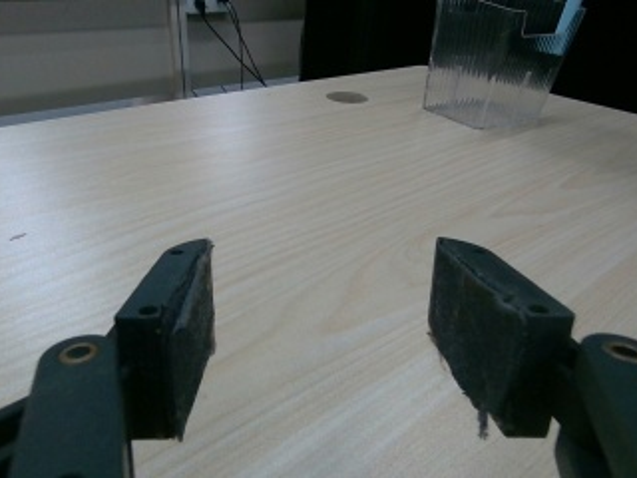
Operator: In this picture, how far from the camera is the point at column 66, row 236? Give it in millimeters.
Robot: 232
Operator: How far off is the ribbed container at pixel column 496, row 62 from whoever took this picture? Give it in millimeters.
Robot: 394
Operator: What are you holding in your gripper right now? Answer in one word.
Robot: Nothing
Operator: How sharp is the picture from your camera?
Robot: The image is somewhat soft and grainy, but the main shapes are clear.
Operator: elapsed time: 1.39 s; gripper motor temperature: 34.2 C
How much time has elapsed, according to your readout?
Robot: The elapsed time is 1.39 s.
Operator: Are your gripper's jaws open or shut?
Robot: Wide open
